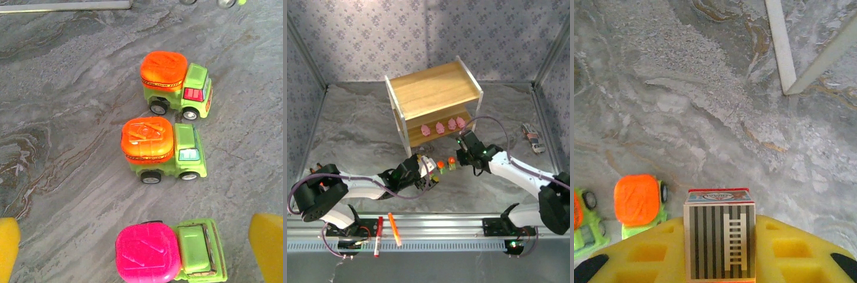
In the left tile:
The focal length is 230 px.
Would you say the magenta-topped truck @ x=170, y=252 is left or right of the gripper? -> Right.
